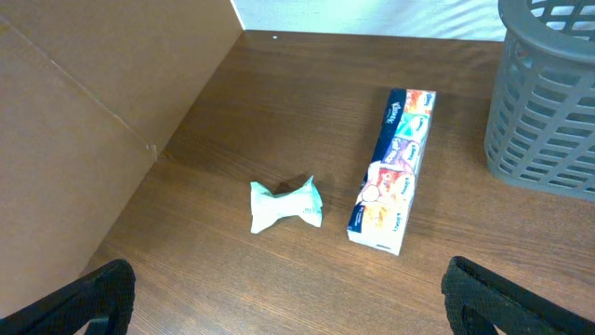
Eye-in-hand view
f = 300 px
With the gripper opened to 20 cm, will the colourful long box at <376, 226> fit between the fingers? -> Yes.
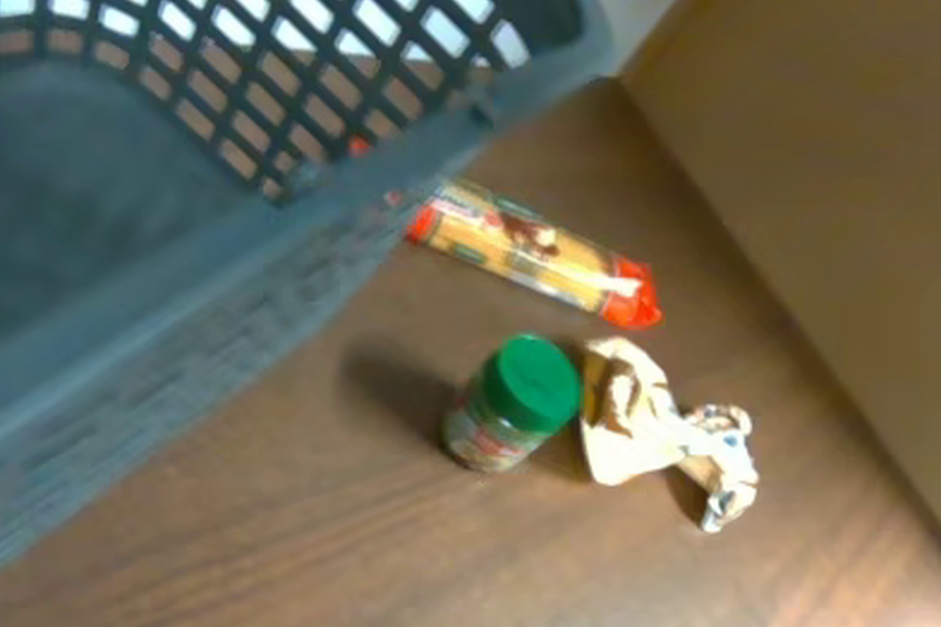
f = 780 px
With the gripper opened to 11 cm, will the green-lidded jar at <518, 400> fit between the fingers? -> Yes.
